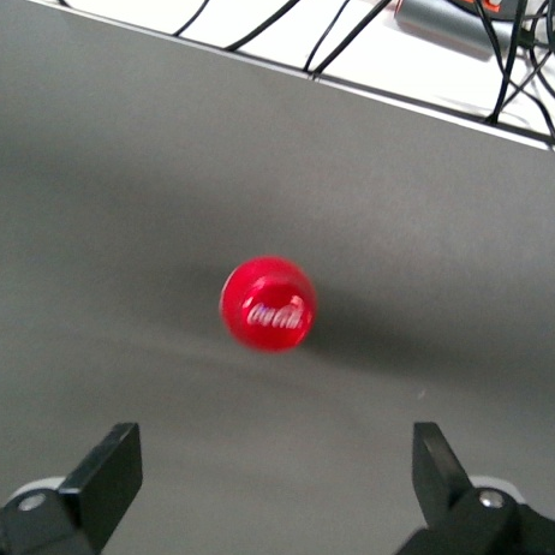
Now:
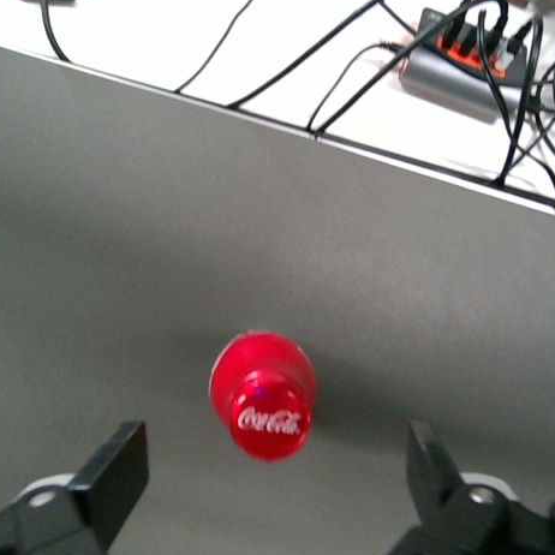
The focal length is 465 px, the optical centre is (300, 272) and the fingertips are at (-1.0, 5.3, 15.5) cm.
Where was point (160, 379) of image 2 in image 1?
[172, 311]
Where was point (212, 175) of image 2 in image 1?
[214, 117]
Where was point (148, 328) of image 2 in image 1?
[159, 264]
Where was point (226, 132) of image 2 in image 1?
[226, 74]
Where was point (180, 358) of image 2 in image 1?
[191, 292]
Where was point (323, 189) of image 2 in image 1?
[322, 128]
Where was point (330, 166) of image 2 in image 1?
[328, 106]
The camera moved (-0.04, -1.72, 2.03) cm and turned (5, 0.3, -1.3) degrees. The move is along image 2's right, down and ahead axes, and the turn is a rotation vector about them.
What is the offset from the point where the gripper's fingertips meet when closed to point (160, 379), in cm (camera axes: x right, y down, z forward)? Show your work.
Same point in image 1: (172, 311)
Lens distortion: small
With the camera's turn undone = (172, 311) rotated by (-5, -0.3, 1.3) degrees = (167, 349)
Parallax in y = 349 - 379 = -30 px
Pixels from centre = 349 - 272 = 77 px
Depth = (focal length * move down - pixels from centre * move ahead) / parallax = (465 * (-1.72) - 77 * 2.03) / (-30) = (-799.8 - 156.31) / (-30) = -956.11 / (-30) = 31.9 cm
Right of the camera = (x - centre x) * depth / focal length = (160 - 300) * 31.9 / 465 = -9.6 cm
Down from the camera = (y - centre y) * depth / focal length = (379 - 272) * 31.9 / 465 = 7.3 cm
From the fingertips = (right, down, depth) - fingertips = (-9.6, 7.3, 31.9) - (-1.0, 5.3, 15.5) = (-8.6, 2.0, 16.4) cm
Between the fingers? no
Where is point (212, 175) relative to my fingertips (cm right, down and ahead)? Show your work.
Same point in image 1: (214, 117)
Lens distortion: small, but there's too little parallax to triangulate reliably
Estimated depth ≈ 33.5 cm
Right of the camera = (x - centre x) * depth / focal length = (212 - 300) * 33.5 / 465 = -6.3 cm
Down from the camera = (y - centre y) * depth / focal length = (175 - 272) * 33.5 / 465 = -7.0 cm
From the fingertips = (right, down, depth) - fingertips = (-6.3, -7.0, 33.5) - (-1.0, 5.3, 15.5) = (-5.3, -12.3, 18.0) cm
Between the fingers? no
